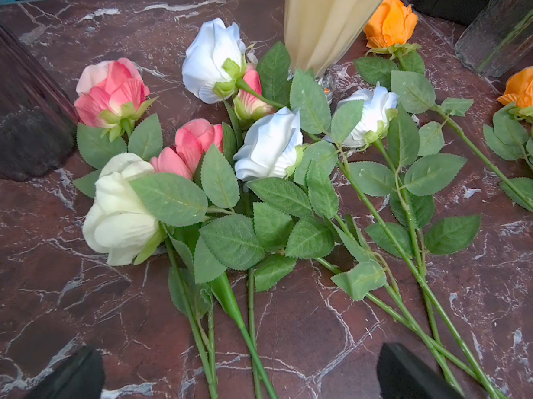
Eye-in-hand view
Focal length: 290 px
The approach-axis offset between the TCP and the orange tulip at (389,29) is 37.1 cm.
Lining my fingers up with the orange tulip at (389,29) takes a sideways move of 19.7 cm right.
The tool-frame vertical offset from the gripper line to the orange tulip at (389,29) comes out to 9.3 cm up.
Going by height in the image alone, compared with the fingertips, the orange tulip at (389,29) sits higher.
